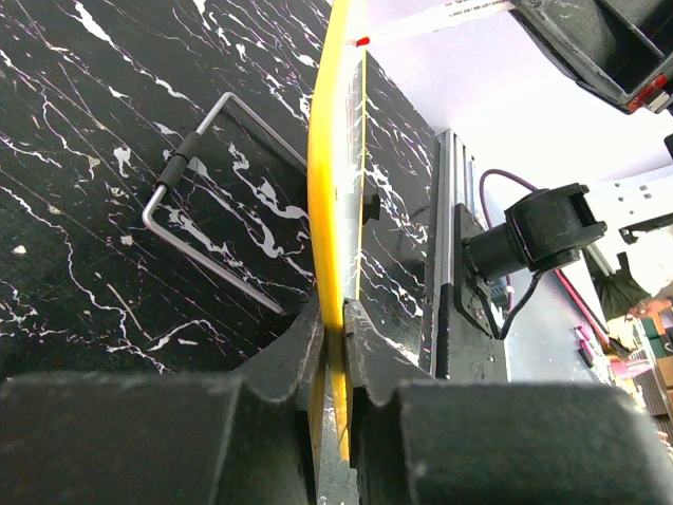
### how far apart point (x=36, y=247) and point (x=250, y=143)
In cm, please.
18.1

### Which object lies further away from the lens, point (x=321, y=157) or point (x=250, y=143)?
point (x=250, y=143)

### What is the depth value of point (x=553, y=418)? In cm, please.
3.2

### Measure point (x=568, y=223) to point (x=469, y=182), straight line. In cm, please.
27.2

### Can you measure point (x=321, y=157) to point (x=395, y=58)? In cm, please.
66.1

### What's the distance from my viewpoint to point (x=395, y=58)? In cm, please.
66.7

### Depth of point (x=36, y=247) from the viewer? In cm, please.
19.0

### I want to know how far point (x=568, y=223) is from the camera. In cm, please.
44.2

